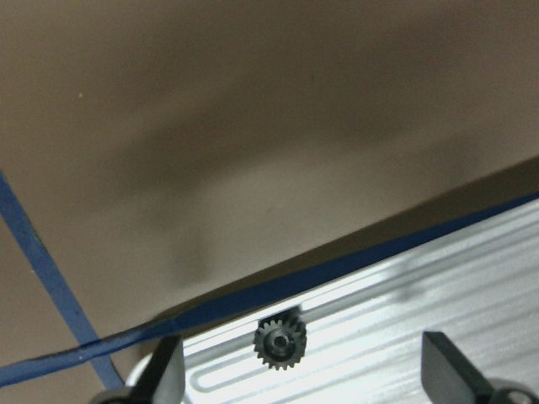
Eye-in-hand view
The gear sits 9 millimeters from the gripper's fingertips.
